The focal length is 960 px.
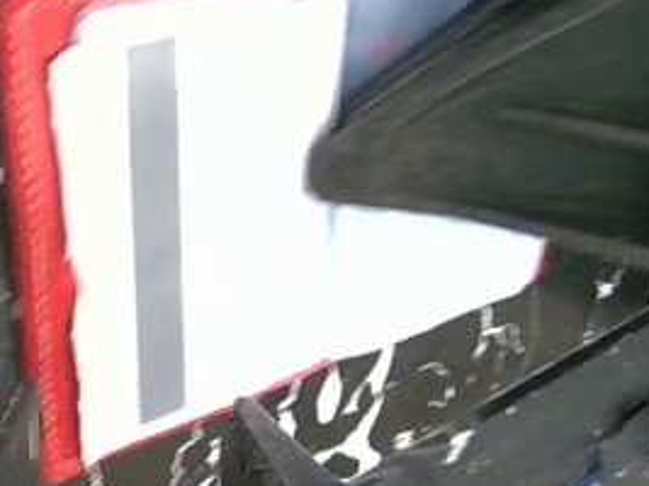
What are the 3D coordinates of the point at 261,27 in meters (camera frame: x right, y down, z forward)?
(-0.012, -0.040, 0.182)

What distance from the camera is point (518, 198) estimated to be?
7.74 inches

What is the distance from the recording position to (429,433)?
0.297 meters

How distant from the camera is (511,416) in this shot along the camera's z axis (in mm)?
328

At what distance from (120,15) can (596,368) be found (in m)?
0.244

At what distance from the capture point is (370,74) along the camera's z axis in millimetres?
205

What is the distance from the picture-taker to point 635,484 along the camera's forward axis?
16.44 inches

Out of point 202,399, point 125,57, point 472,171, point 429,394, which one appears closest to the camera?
point 125,57

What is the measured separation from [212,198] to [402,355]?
0.097 meters

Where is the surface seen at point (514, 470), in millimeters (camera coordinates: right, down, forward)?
(65, 79, 346)

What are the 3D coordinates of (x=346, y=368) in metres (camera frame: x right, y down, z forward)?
(0.005, 0.033, 0.253)

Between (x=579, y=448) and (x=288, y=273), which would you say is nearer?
(x=288, y=273)

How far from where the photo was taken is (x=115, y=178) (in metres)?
0.175

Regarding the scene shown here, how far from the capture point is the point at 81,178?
0.170 meters

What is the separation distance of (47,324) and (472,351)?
149 millimetres

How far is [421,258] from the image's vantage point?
243 millimetres

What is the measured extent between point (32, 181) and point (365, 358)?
0.393 ft

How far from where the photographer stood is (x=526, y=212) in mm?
196

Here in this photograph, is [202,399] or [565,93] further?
[202,399]

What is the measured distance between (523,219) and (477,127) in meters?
0.021

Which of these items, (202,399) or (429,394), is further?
(429,394)

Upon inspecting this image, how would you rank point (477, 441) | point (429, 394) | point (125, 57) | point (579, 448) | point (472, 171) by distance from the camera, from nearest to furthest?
point (125, 57) → point (472, 171) → point (429, 394) → point (477, 441) → point (579, 448)

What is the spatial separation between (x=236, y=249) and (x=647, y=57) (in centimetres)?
8.3
